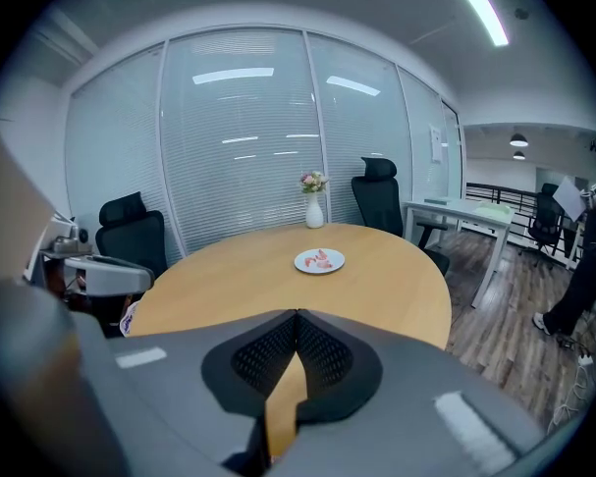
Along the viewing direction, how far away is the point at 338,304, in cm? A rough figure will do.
28 centimetres
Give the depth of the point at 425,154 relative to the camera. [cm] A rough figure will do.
129 centimetres
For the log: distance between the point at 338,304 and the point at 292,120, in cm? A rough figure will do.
112 centimetres
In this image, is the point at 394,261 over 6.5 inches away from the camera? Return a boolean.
true
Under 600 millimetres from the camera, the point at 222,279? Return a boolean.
true
